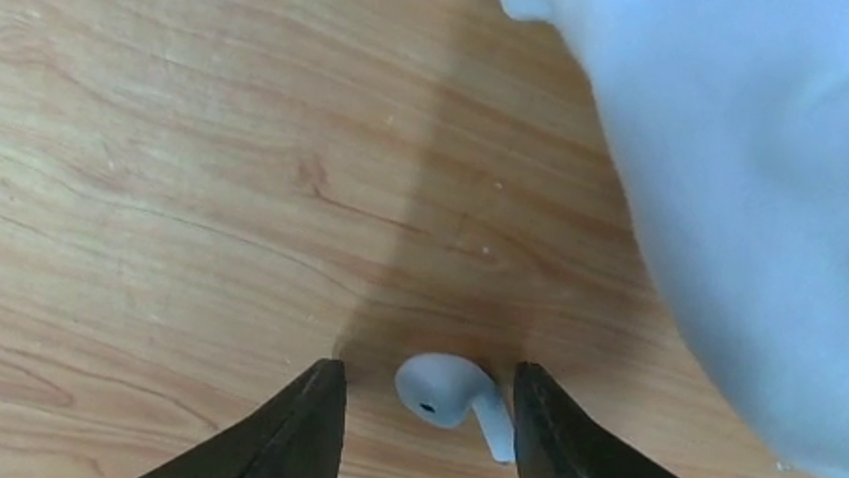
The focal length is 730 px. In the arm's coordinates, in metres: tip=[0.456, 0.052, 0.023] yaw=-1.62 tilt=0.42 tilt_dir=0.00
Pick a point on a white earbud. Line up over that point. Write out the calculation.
White earbud: pixel (441, 385)
Spot straight below the gripper: (427, 380)
Error right in the image ≈ 0.003 m
Error up in the image ≈ -0.001 m
Image right, in the arm's axes = (cos(yaw), sin(yaw)) = (cos(-1.62), sin(-1.62)) = (-0.049, -0.999)
Image up, in the arm's axes = (-sin(yaw), cos(yaw)) = (0.999, -0.049)
Move = error right × image right + error up × image up = 0.003 × (-0.049, -0.999) + (-0.001) × (0.999, -0.049) = (-0.001, -0.003) m
Goal = tip + move = (0.456, 0.052) + (-0.001, -0.003) = (0.455, 0.049) m
Distance to move = √((-0.001)² + (-0.003)²) = 0.003 m
Lined up before the move (within 0.02 m)? 0.003 < 0.02, so yes
